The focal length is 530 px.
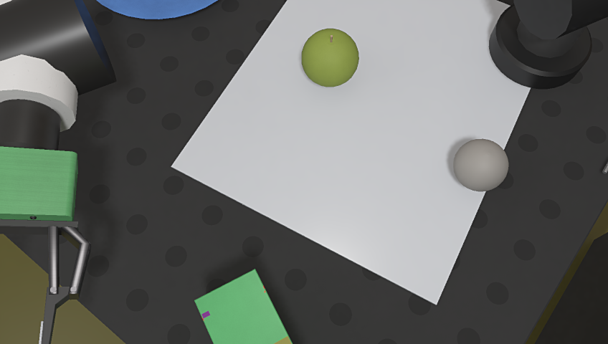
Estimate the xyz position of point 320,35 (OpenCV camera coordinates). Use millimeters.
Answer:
(19, -158, 615)

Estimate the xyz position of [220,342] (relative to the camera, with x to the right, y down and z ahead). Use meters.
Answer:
(-0.071, 0.145, 0.452)

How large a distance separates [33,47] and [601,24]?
674mm

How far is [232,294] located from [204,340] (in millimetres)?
104

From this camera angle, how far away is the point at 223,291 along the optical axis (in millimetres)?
470

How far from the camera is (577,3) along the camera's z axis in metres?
0.525

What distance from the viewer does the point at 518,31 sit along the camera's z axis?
2.109 feet

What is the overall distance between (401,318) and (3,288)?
119.4 centimetres

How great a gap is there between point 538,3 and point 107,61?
45.4 cm

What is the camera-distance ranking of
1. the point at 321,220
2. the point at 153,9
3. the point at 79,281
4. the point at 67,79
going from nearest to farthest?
the point at 79,281, the point at 67,79, the point at 321,220, the point at 153,9

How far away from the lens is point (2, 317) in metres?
1.330

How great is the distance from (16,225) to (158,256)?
166 millimetres

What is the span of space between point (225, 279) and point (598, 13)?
0.475 m

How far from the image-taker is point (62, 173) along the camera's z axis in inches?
17.99

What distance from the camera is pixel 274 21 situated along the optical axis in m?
0.698

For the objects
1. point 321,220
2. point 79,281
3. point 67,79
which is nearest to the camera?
point 79,281

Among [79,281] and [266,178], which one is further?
[266,178]

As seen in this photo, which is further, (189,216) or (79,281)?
(189,216)

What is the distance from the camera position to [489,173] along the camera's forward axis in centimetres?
55.7

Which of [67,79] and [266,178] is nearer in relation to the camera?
[67,79]

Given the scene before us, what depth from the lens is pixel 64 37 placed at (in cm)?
47.6

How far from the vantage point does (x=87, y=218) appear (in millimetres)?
594

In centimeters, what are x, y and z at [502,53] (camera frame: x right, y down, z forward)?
(24.0, -14.3, 64.2)
